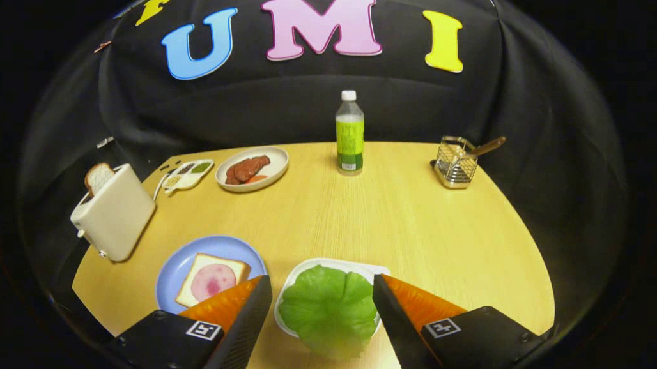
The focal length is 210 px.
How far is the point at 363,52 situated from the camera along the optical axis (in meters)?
0.526

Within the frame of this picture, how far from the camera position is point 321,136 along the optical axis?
2.374ft

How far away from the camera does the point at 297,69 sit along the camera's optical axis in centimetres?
56.8

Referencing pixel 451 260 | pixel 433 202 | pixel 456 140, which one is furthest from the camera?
pixel 456 140

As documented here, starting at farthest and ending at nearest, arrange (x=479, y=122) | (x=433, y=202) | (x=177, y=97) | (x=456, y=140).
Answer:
(x=479, y=122), (x=177, y=97), (x=456, y=140), (x=433, y=202)

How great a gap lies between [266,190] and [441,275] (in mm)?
410

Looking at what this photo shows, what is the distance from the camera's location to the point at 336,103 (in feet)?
2.118

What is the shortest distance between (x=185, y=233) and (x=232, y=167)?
249mm

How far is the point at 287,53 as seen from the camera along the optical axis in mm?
529

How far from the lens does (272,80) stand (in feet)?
1.932

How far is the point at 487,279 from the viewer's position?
0.232m

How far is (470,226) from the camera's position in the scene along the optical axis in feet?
1.099

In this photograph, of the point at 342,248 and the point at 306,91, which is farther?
the point at 306,91

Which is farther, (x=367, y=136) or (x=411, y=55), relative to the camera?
(x=367, y=136)

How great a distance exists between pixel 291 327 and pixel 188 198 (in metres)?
0.449

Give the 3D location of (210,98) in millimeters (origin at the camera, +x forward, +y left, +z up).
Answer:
(614, 423, 366)

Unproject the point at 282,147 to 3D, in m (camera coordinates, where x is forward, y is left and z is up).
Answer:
(0.687, 0.153, 0.146)

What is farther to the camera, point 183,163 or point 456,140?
point 183,163

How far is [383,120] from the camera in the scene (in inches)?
26.99

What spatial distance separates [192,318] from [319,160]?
21.42 inches

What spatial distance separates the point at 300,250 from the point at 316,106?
536mm

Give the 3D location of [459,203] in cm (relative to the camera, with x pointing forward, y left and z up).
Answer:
(39.5, -28.9, -4.3)

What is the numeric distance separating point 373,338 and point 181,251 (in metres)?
0.340
